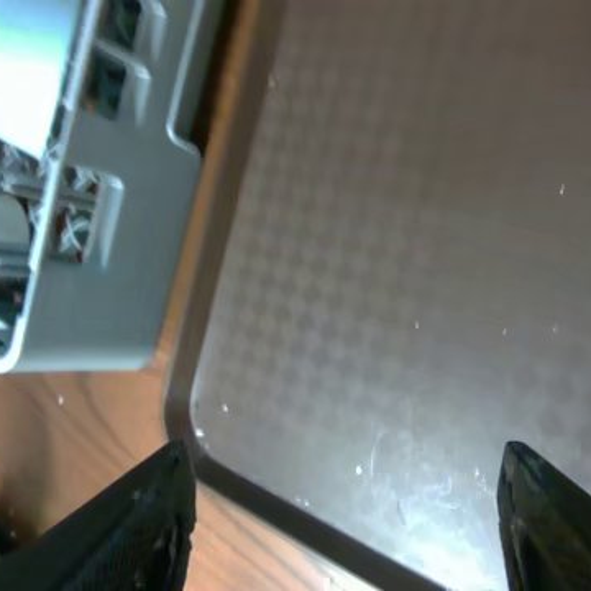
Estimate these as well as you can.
lens-to-brown tray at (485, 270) distance - 27.7 cm.
sideways alignment to the brown tray - Right by 7.4 cm.
